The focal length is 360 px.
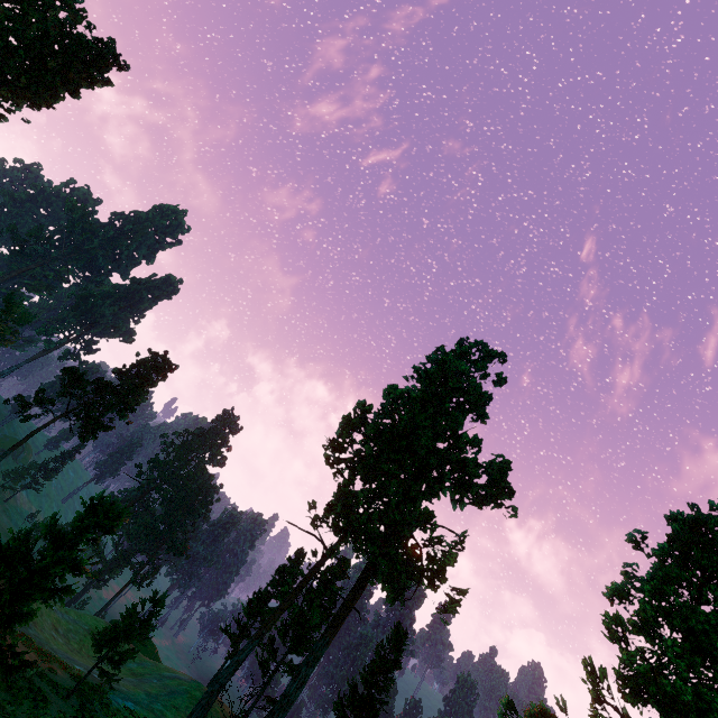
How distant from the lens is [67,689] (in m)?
21.3

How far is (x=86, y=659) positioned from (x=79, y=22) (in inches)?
2889

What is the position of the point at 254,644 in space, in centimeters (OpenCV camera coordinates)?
(-664, 1807, 2272)

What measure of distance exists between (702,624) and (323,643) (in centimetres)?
2052

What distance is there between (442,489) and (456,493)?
4.49m

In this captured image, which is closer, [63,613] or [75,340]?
[63,613]

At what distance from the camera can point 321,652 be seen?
912 inches

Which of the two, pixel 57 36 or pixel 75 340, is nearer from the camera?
pixel 57 36

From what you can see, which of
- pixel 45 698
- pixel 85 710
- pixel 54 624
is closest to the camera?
pixel 45 698

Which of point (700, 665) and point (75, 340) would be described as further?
point (75, 340)

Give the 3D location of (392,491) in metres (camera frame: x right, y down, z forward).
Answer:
(2.38, 9.55, 25.80)

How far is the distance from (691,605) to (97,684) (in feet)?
117

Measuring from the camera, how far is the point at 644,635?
13.1 metres

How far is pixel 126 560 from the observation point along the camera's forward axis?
69500 millimetres

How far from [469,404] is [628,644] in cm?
2369

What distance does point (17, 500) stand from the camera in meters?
79.2

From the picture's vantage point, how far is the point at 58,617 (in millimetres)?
35688

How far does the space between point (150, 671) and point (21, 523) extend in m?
64.2

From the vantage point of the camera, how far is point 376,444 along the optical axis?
95.7 ft

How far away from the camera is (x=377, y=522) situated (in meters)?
31.2

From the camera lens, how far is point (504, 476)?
89.6 ft

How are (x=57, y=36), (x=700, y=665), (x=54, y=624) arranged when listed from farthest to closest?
(x=54, y=624) > (x=57, y=36) > (x=700, y=665)

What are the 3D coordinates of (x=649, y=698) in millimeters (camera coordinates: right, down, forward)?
(8640, 10110, 10695)
